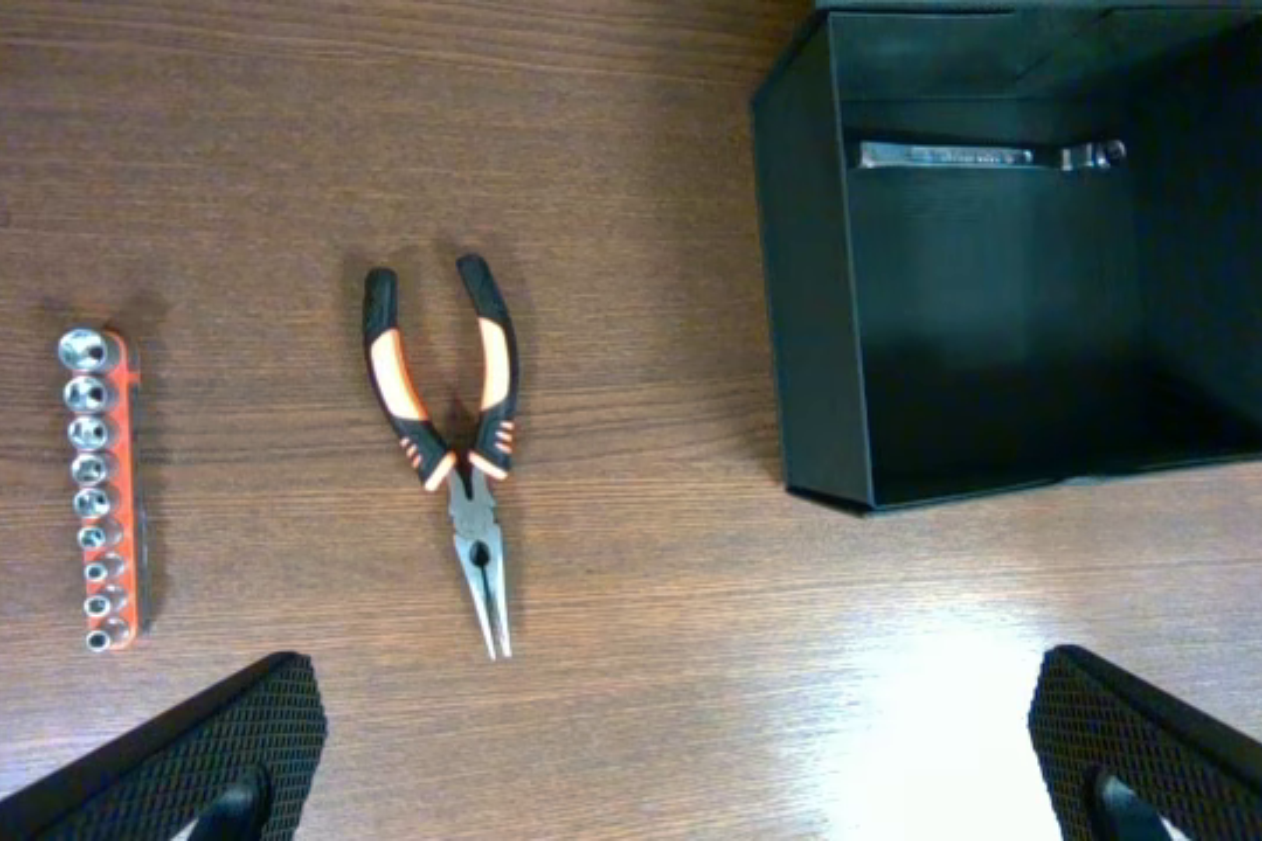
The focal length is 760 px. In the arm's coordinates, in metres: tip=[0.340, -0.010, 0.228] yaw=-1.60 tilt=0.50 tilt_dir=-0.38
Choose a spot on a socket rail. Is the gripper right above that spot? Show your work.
Socket rail: pixel (108, 489)
Going straight down, the gripper lands at: (577, 504)
Offset right in the picture ≈ -0.174 m
Offset up in the picture ≈ 0.009 m
Picture right, in the arm's axes = (cos(yaw), sin(yaw)) = (cos(-1.60), sin(-1.60)) = (-0.029, -1.000)
Picture up, in the arm's axes = (-sin(yaw), cos(yaw)) = (1.000, -0.029)
Move = offset right × picture right + offset up × picture up = -0.174 × (-0.029, -1.000) + 0.009 × (1.000, -0.029) = (0.014, 0.174) m
Target = tip + move = (0.340, -0.010) + (0.014, 0.174) = (0.354, 0.164) m
Length of the move = √(0.014² + 0.174²) = 0.175 m
Lined up (within 0.02 m)? 0.175 ≥ 0.02, so no
